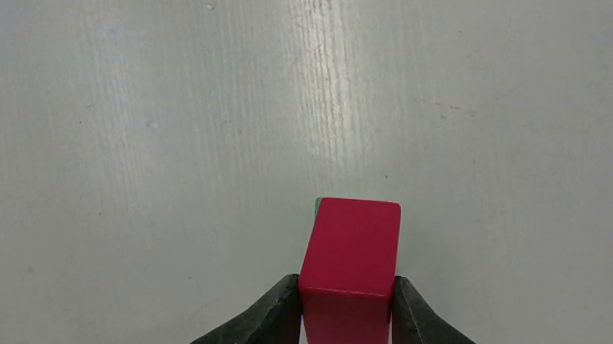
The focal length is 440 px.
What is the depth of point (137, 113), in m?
0.239
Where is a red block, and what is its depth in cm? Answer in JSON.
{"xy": [346, 278], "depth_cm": 14.0}
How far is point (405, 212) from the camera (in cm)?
24.3
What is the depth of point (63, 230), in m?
0.242
